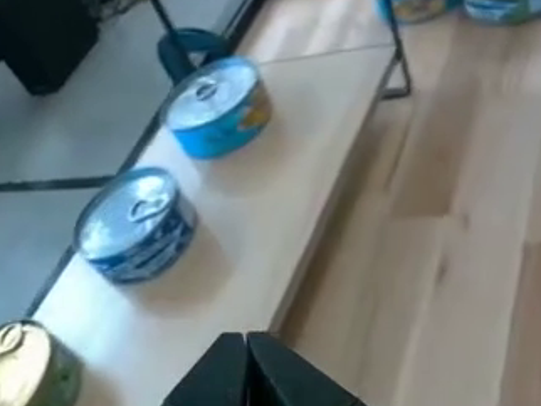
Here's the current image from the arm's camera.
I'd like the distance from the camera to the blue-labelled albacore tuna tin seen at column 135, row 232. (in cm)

36.7 cm

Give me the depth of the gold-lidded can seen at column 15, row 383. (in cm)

32.8 cm

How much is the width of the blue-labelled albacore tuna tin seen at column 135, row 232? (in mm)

79 mm

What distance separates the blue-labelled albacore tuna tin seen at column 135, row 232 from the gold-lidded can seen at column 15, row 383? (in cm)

12.2 cm

